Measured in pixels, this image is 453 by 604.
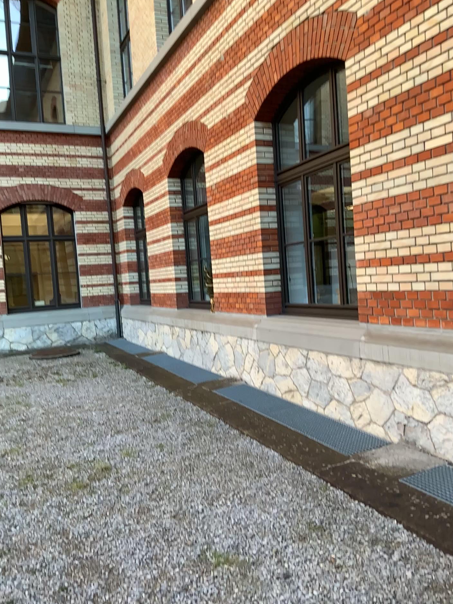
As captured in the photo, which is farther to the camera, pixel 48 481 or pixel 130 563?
pixel 48 481

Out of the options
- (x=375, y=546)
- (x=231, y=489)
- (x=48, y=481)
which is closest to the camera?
(x=375, y=546)

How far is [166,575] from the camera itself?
2616 millimetres

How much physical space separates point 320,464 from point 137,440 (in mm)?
1743

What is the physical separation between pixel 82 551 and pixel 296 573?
122 centimetres

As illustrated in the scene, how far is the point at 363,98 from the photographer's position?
14.3ft

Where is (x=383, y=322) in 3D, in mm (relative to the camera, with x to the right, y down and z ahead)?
(1362, 181, 4434)

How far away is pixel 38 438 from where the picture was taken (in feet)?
15.9

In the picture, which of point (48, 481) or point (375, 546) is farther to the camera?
point (48, 481)

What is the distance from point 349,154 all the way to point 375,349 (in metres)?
1.73

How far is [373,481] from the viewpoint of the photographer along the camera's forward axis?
348 cm

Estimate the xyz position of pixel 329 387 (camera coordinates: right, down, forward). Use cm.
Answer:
(102, 84, 500)

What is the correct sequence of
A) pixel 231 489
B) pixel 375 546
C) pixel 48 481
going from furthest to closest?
1. pixel 48 481
2. pixel 231 489
3. pixel 375 546

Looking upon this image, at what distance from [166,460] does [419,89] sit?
138 inches

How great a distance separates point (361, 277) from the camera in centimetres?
464

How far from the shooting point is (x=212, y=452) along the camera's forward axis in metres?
4.31

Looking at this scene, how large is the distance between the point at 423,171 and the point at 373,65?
3.59ft

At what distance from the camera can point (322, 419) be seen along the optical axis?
489 cm

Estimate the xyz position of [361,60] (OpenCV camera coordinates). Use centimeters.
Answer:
(116, -207, 436)

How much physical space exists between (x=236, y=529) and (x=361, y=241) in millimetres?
2698

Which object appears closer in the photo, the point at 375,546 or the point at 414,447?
the point at 375,546

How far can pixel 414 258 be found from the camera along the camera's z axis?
3.98 m

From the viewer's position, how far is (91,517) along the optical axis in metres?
3.28
